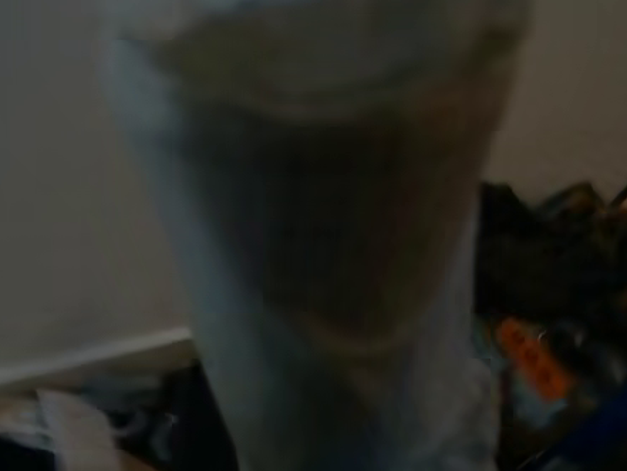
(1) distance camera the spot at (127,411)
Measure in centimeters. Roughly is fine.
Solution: 56
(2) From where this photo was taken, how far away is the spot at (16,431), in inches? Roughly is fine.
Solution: 20
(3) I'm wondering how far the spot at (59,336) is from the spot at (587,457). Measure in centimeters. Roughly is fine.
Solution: 40
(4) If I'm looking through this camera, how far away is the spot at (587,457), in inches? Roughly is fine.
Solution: 11
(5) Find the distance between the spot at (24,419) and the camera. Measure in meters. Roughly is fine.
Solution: 0.50
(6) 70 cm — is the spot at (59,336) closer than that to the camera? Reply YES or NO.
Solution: YES
